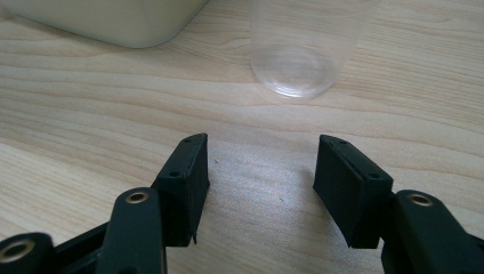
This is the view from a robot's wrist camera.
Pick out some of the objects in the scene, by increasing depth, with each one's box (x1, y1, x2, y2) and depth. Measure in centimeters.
- clear plastic cup: [251, 0, 381, 98]; 11.0 cm
- beige plastic container: [2, 0, 208, 48]; 13.8 cm

